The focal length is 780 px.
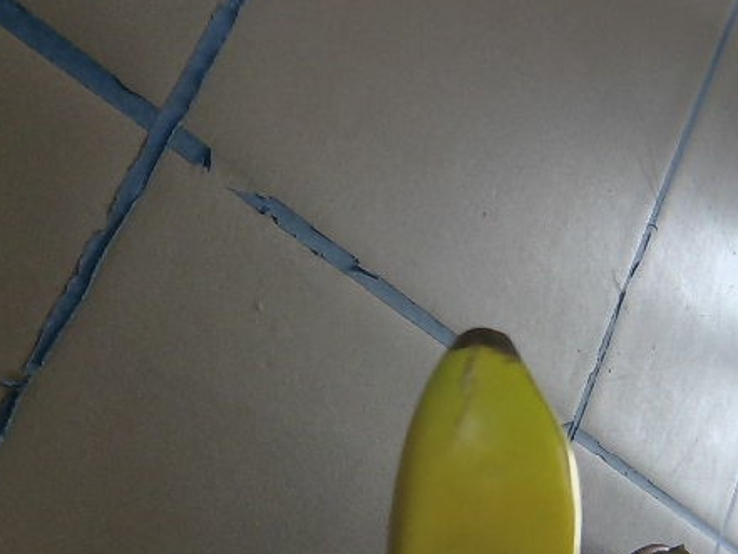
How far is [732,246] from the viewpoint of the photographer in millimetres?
738

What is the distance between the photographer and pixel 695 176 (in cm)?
65.6

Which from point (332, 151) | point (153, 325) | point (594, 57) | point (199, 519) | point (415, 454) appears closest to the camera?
point (415, 454)

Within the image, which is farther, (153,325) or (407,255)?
(407,255)

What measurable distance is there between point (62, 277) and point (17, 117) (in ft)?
0.190

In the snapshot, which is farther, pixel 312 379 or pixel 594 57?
pixel 594 57

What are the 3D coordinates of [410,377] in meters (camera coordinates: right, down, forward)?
(0.023, 0.056, 0.433)

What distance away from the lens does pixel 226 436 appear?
0.349m

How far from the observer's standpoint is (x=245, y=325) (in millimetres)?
347

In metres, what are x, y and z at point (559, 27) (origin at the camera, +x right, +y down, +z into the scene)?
(0.118, -0.155, 0.483)

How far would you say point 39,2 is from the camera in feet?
0.873

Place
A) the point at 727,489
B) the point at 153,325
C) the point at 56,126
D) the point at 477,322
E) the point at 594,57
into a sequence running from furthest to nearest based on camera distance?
1. the point at 727,489
2. the point at 594,57
3. the point at 477,322
4. the point at 153,325
5. the point at 56,126

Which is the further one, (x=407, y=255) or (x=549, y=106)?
(x=549, y=106)

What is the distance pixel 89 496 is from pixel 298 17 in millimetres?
218

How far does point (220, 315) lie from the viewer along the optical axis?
336 mm

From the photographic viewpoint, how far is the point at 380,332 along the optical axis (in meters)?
0.410

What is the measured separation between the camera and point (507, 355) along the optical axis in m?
0.139

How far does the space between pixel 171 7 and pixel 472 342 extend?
0.217 m

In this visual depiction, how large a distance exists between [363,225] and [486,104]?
114 millimetres

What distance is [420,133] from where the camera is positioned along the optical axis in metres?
0.409

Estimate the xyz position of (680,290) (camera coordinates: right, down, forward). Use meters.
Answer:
(0.269, 0.012, 0.669)

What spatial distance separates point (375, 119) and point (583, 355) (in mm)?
274

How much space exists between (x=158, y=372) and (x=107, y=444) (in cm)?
3.4
